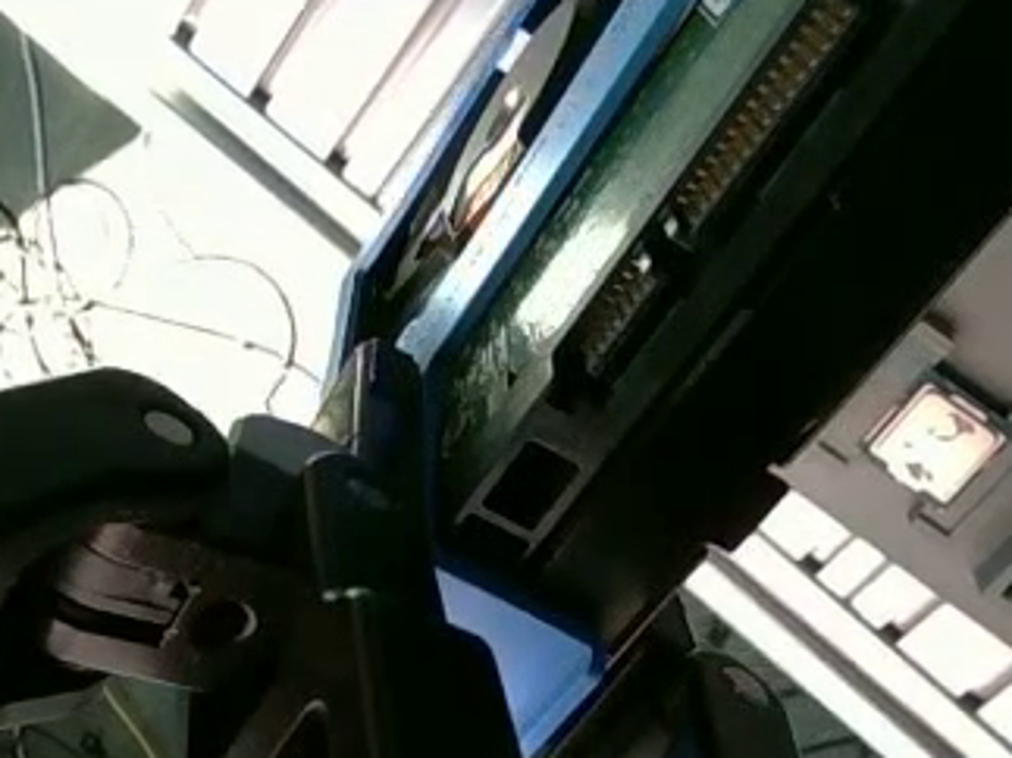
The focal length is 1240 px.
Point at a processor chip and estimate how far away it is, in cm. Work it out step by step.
Position in the image: (941, 436)
Edges: (898, 481), (975, 404)
Span in pixels = sqrt((975 - 898)^2 + (481 - 404)^2) = 109 px
True span ≈ 3.5 cm
Distance from the camera = focal length * true span / span in pixels = 1240 * 3.5 / 109 = 39.8 cm
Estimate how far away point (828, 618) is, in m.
0.478
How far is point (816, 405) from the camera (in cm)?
11.8
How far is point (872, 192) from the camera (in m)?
0.107
